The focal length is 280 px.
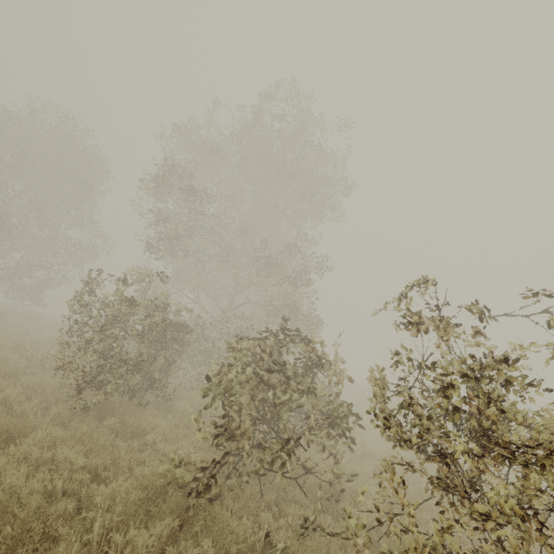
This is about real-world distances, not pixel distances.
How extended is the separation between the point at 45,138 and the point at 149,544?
74.9ft

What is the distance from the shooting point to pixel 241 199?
18469 mm

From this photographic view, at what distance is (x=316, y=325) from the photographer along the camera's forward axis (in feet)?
47.4

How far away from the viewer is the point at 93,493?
4426 mm

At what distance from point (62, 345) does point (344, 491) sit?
813 centimetres

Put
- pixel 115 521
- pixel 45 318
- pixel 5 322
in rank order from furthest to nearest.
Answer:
pixel 45 318
pixel 5 322
pixel 115 521

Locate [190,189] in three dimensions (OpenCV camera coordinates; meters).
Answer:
(-3.82, -3.90, 12.29)

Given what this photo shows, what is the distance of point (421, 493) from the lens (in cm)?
742

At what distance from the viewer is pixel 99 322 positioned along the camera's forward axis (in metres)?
8.55

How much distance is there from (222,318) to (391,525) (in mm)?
10470

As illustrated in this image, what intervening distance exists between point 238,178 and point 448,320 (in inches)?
775

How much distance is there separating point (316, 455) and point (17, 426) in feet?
23.9

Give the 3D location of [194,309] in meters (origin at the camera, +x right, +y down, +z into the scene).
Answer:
(-8.46, 3.32, 28.36)

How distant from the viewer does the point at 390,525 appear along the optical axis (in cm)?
229

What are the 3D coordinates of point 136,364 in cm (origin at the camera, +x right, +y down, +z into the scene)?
(-393, 246, 774)

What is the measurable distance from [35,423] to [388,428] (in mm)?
7332

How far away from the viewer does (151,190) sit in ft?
40.8

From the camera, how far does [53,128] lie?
62.1 feet

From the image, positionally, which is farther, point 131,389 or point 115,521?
point 131,389

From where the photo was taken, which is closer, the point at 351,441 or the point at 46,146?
the point at 351,441

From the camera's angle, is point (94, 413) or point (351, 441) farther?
point (94, 413)

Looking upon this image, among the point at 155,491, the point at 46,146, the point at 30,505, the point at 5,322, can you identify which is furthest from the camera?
the point at 46,146

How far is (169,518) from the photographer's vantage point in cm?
392
